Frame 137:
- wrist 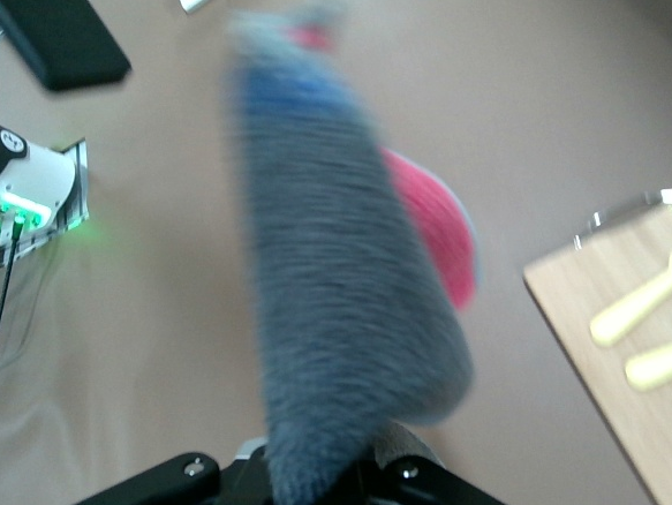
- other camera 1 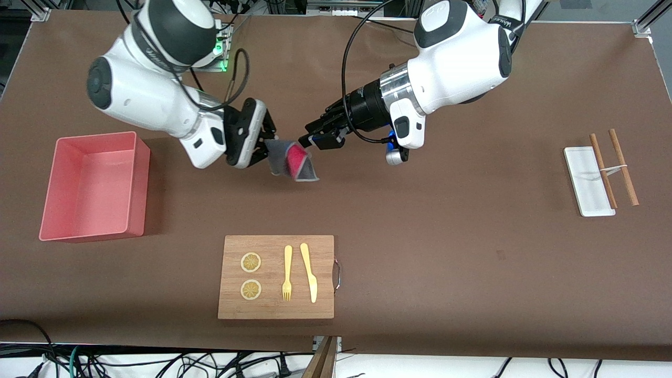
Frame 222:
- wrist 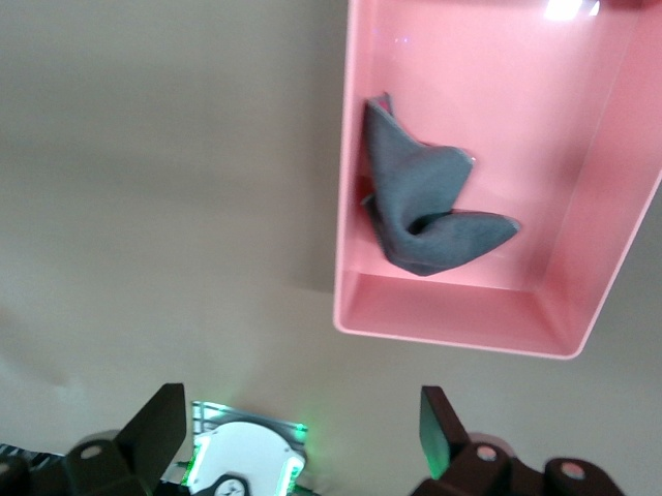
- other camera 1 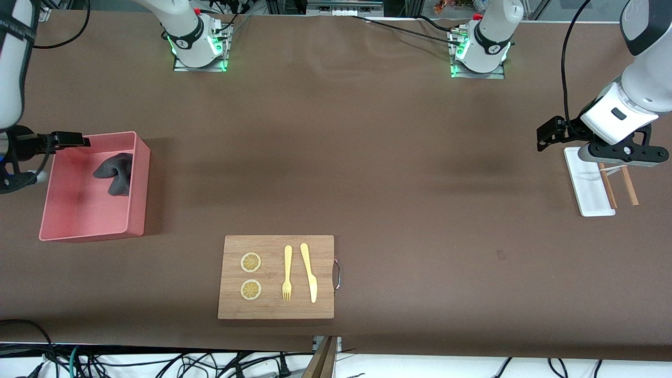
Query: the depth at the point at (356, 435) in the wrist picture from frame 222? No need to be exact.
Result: 64 centimetres
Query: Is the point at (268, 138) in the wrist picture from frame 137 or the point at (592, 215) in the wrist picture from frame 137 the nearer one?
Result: the point at (268, 138) in the wrist picture from frame 137
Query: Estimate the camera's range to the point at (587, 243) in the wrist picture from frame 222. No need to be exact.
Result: 38 centimetres
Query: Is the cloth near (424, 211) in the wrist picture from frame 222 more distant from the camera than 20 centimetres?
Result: yes
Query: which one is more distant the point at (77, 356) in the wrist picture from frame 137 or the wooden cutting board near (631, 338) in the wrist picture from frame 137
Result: the point at (77, 356) in the wrist picture from frame 137
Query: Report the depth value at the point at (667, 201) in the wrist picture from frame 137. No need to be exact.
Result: 45 centimetres
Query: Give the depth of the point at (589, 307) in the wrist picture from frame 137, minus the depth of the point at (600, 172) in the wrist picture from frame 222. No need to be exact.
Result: 7 centimetres
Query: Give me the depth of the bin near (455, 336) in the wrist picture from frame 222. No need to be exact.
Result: 41 centimetres
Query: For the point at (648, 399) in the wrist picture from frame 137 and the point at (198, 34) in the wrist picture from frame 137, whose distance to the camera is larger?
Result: the point at (198, 34) in the wrist picture from frame 137
